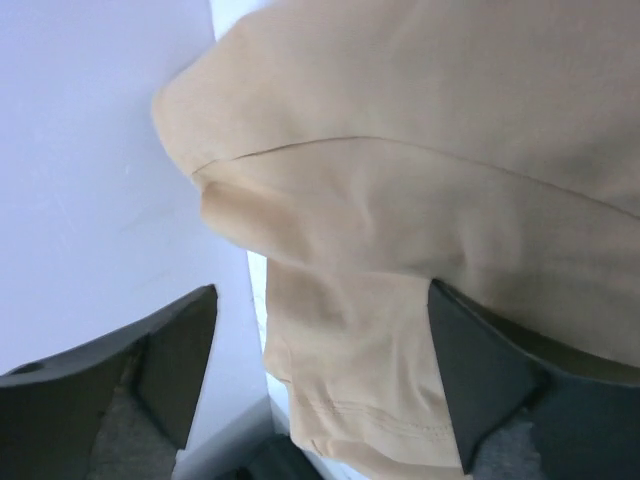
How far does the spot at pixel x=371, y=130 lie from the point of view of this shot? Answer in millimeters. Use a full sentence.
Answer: In camera coordinates, the spot at pixel x=371, y=130 has a depth of 132 millimeters.
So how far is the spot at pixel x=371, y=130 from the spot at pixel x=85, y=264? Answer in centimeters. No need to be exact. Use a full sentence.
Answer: Measured in 3D, the distance from the spot at pixel x=371, y=130 to the spot at pixel x=85, y=264 is 19 centimeters.
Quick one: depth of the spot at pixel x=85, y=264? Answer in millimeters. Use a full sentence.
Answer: The spot at pixel x=85, y=264 is at a depth of 227 millimeters.
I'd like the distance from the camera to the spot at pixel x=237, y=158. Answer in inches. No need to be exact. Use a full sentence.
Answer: Looking through the camera, the spot at pixel x=237, y=158 is about 7 inches away.
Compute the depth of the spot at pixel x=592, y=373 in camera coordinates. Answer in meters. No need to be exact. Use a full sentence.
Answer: From the viewpoint of this photo, the spot at pixel x=592, y=373 is 0.06 meters away.
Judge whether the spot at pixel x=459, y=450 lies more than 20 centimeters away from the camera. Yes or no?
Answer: No.
